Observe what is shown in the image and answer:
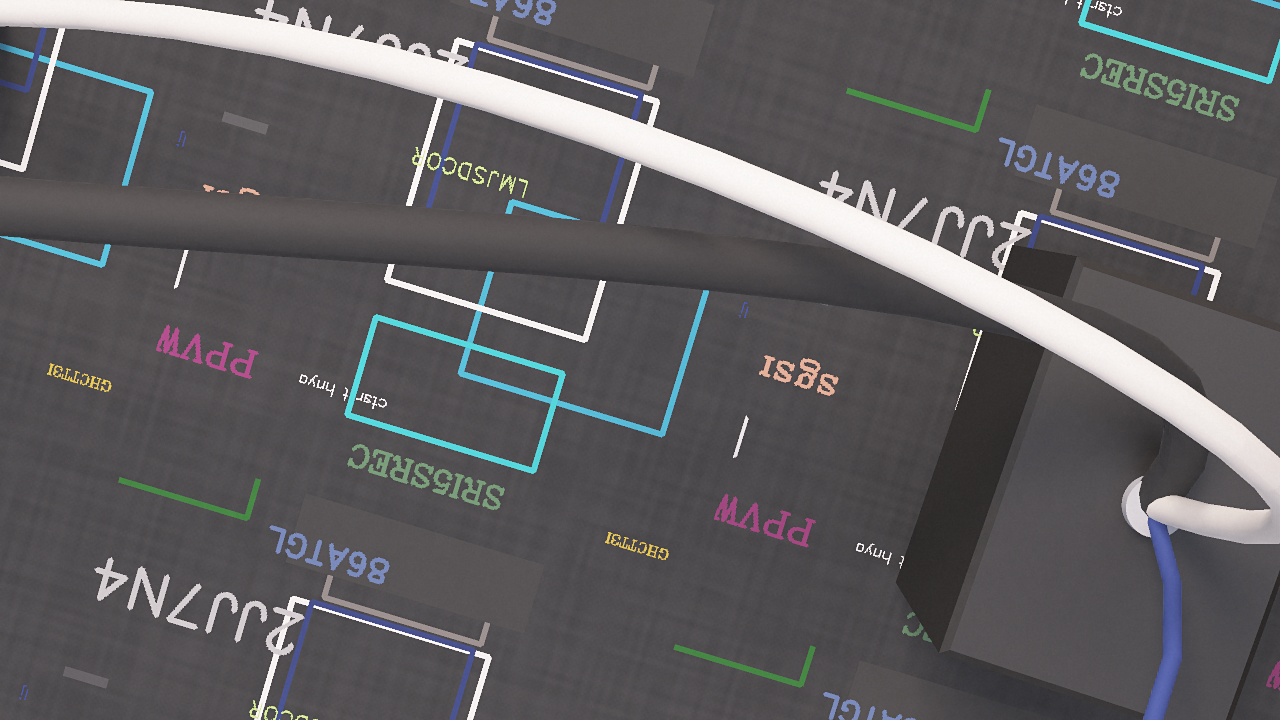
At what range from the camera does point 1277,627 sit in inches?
25.63

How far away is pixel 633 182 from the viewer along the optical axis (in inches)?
25.23

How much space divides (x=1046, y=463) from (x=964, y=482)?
0.05 meters

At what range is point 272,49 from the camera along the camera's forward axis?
0.46m

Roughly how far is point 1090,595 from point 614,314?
0.563ft

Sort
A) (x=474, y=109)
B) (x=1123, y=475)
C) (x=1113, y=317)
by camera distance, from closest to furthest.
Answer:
(x=1113, y=317) → (x=1123, y=475) → (x=474, y=109)

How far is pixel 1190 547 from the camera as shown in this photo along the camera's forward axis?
54.7 cm

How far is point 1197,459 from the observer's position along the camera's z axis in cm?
52.1

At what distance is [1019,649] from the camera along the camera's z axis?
0.55 meters

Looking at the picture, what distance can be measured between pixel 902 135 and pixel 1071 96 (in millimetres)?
51

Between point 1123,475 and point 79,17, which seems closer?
point 79,17

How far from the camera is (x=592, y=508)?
0.65 m

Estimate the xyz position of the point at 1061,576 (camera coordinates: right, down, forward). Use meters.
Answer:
(0.107, 0.055, 0.547)

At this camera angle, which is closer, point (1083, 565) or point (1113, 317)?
point (1113, 317)

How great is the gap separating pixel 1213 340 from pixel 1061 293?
1.55 inches

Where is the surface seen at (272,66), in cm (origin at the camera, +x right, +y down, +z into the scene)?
(-10.8, -8.7, 63.9)

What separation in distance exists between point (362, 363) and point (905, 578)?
173mm

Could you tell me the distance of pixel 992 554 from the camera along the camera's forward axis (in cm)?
54.7

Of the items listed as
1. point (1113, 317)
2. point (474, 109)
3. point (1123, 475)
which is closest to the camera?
point (1113, 317)

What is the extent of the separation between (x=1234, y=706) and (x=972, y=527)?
0.08 m

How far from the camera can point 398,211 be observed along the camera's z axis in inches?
16.27

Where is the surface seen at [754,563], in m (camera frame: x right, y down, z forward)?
(0.034, 0.061, 0.650)
